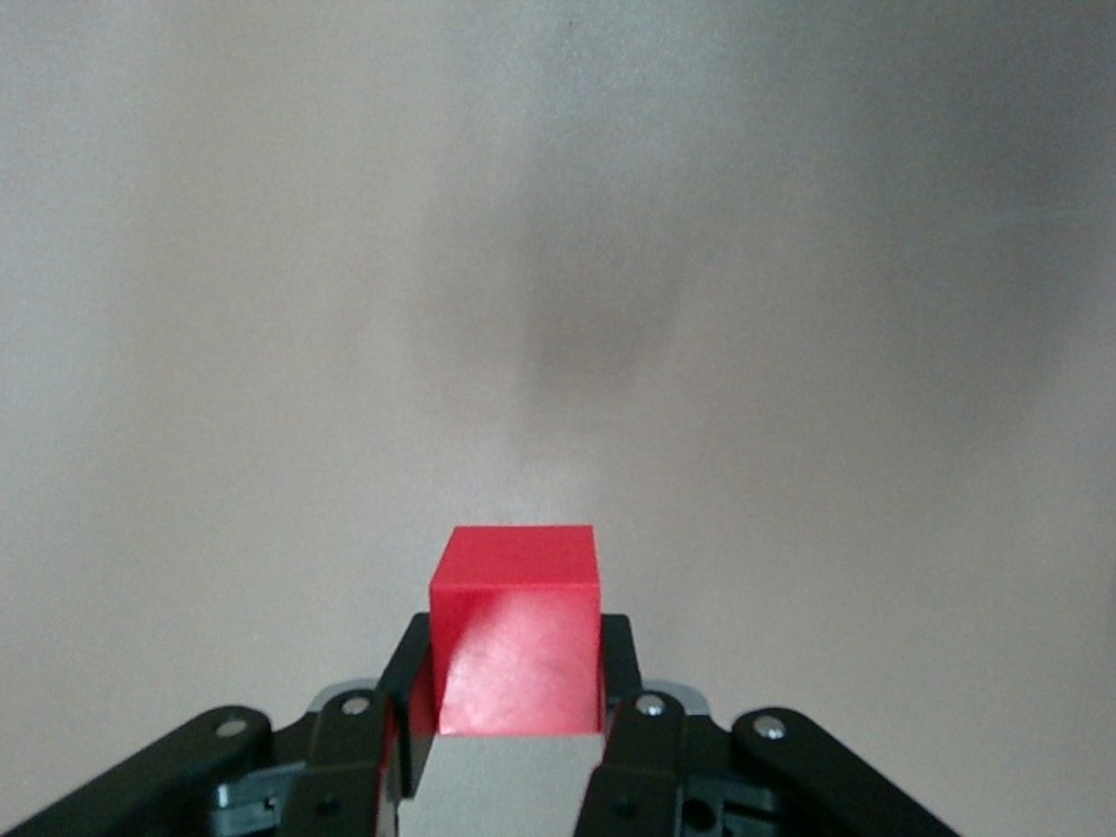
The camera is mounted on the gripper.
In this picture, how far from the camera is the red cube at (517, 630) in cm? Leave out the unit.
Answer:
14
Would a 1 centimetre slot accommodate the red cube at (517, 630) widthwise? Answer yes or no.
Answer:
No
